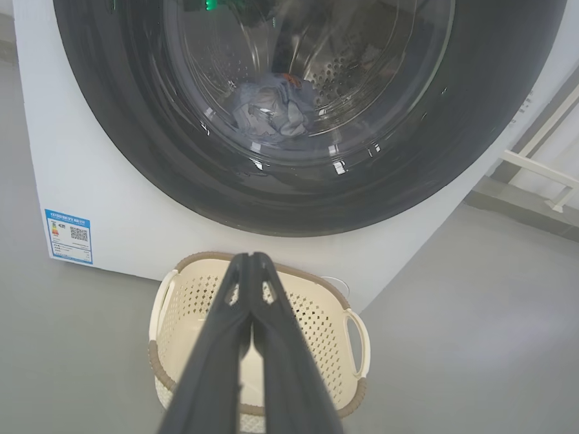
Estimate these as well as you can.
Find out if the surface at (x=95, y=147) is farther than 70 centimeters from the camera
No
How far does the blue label near (x=68, y=235) lie from the point of view of this shot?
48.3 centimeters
Depth reading at the cream basket near (x=325, y=314)?
54.9 centimeters
Which is the more faraway one, the white washing machine near (x=40, y=141) or the white railing near (x=578, y=185)?
The white railing
Quick one: depth of the surface at (x=88, y=269)?
54.9 centimeters
